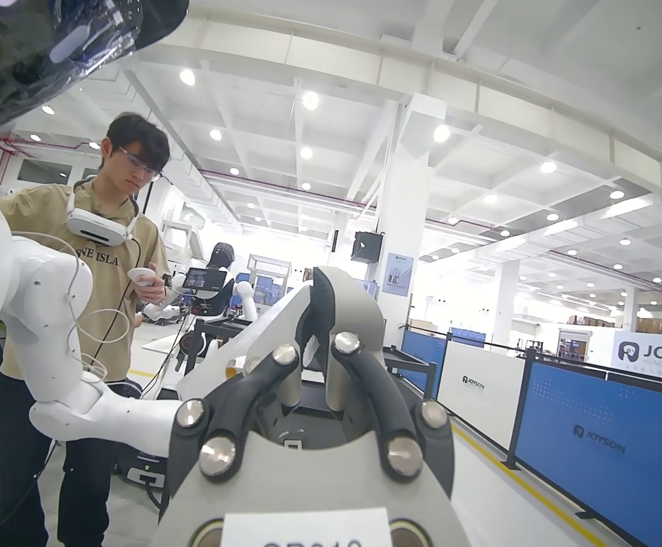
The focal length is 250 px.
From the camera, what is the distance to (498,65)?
3767 millimetres

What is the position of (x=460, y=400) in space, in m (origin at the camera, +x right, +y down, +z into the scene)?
(1.474, 1.493, 2.849)

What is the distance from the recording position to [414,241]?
3.92m

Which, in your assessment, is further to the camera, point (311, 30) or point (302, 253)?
point (302, 253)

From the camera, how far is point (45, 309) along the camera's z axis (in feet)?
1.07

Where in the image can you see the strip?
(311, 345)

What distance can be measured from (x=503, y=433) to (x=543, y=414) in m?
0.46

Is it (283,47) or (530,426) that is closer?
(530,426)

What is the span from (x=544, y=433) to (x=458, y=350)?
1.15 meters

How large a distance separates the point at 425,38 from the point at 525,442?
517.3 cm

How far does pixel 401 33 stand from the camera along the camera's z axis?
3640mm

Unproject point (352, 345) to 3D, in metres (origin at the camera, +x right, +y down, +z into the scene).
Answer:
(0.007, 0.025, 0.082)

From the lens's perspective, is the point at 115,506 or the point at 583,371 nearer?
the point at 115,506

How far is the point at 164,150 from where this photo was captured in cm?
82.5

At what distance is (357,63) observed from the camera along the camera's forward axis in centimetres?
361.5

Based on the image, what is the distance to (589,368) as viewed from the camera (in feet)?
6.19

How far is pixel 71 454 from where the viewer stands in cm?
64.6

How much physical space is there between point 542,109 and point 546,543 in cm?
545.7
